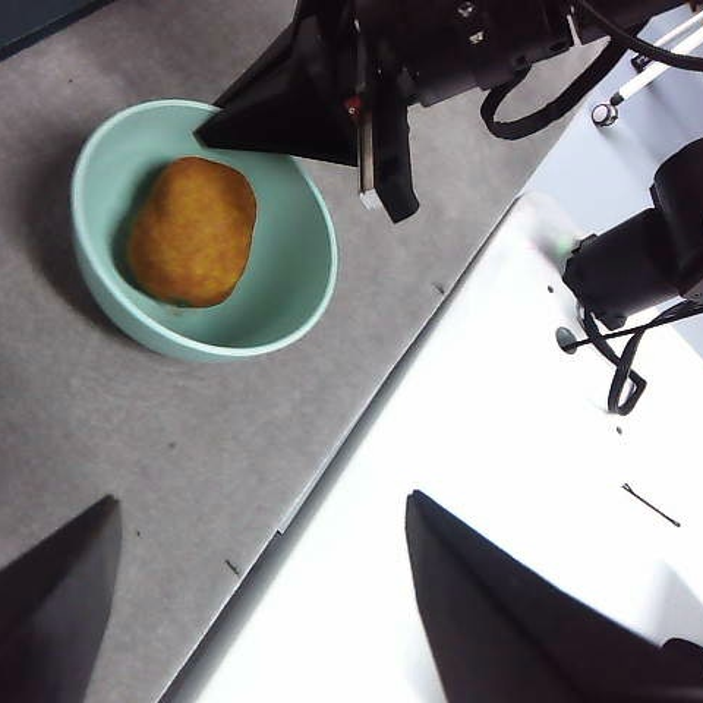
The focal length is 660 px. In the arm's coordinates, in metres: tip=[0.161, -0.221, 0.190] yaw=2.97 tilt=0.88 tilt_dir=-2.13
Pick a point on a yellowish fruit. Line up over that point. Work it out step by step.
Yellowish fruit: pixel (192, 232)
Spot straight below the gripper: (87, 594)
Offset right in the picture ≈ 0.017 m
Offset up in the picture ≈ 0.142 m
Picture right, in the arm's axes = (cos(yaw), sin(yaw)) = (cos(2.97), sin(2.97)) = (-0.985, 0.171)
Picture up, in the arm's axes = (-sin(yaw), cos(yaw)) = (-0.171, -0.985)
Move = offset right × picture right + offset up × picture up = 0.017 × (-0.985, 0.171) + 0.142 × (-0.171, -0.985) = (-0.041, -0.137) m
Target = tip + move = (0.161, -0.221) + (-0.041, -0.137) = (0.120, -0.358) m
Distance to move = √((-0.041)² + (-0.137)²) = 0.143 m
Lined up to begin with (within 0.02 m)? 0.143 ≥ 0.02, so no
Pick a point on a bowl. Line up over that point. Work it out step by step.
Bowl: pixel (101, 145)
Spot straight below the gripper: (87, 594)
Offset right in the picture ≈ -0.026 m (measured in the arm's xy plane; from this camera angle, the point appears right of the landing spot)
Offset up in the picture ≈ 0.166 m
Picture right, in the arm's axes = (cos(yaw), sin(yaw)) = (cos(2.97), sin(2.97)) = (-0.985, 0.171)
Picture up, in the arm's axes = (-sin(yaw), cos(yaw)) = (-0.171, -0.985)
Move = offset right × picture right + offset up × picture up = -0.026 × (-0.985, 0.171) + 0.166 × (-0.171, -0.985) = (-0.003, -0.168) m
Target = tip + move = (0.161, -0.221) + (-0.003, -0.168) = (0.158, -0.389) m
Distance to move = √((-0.003)² + (-0.168)²) = 0.168 m
Lined up to begin with (within 0.02 m)? 0.168 ≥ 0.02, so no
